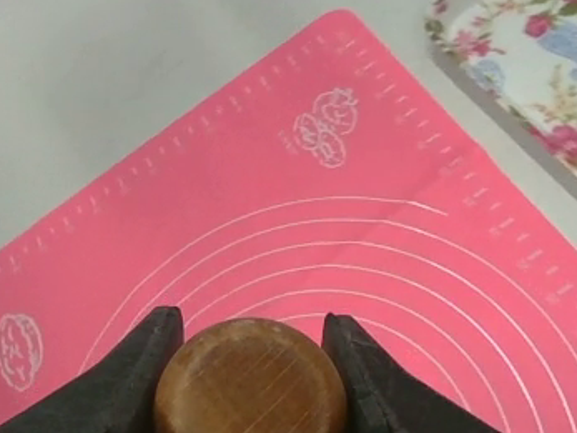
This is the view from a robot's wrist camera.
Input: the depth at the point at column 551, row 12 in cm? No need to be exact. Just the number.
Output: 36
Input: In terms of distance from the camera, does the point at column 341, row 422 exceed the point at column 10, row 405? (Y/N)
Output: N.
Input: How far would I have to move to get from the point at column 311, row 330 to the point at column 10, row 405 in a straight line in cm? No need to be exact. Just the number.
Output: 17
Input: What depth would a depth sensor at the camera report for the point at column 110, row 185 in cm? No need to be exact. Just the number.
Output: 41
